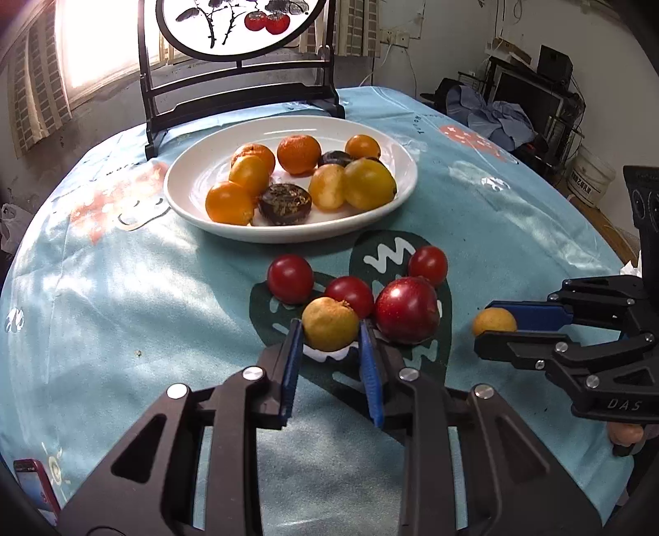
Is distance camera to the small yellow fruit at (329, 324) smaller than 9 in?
Yes.
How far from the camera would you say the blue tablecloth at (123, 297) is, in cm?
Somewhere near 14.5 cm.
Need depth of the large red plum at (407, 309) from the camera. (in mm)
Somewhere near 128 mm.
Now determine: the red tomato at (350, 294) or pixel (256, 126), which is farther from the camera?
Pixel (256, 126) is the more distant one.
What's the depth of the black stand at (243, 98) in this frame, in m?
Looks like 0.377 m.
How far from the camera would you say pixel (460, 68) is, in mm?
It's 1016 mm away.
